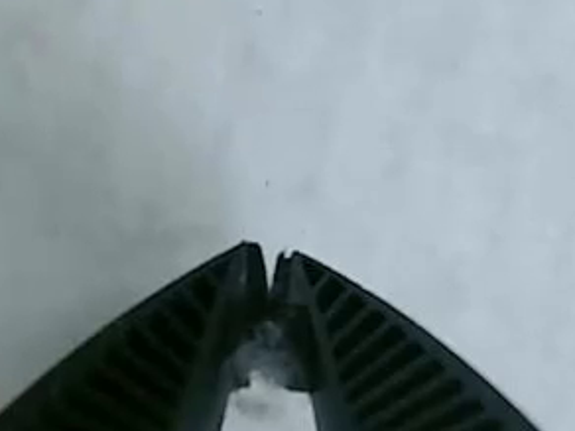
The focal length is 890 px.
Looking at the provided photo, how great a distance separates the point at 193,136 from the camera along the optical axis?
0.17 metres

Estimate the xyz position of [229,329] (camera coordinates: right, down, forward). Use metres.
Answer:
(-0.008, 0.016, 0.125)

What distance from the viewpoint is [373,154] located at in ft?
0.57

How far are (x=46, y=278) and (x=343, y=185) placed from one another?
58mm

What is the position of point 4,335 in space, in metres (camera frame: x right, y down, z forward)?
(-0.051, 0.022, 0.165)

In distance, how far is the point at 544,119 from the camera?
0.593 ft

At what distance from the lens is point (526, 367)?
181 mm

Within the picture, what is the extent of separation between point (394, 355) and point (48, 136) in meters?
0.08

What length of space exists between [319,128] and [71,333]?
6.0cm

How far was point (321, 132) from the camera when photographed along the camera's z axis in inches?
6.82

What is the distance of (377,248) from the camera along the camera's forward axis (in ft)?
0.57

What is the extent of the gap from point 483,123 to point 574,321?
4.4cm

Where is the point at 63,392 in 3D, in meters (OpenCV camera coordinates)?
(-0.026, 0.020, 0.106)

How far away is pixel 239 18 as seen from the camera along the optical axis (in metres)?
0.17

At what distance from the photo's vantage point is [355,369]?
11.2 centimetres

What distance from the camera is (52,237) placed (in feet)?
0.54
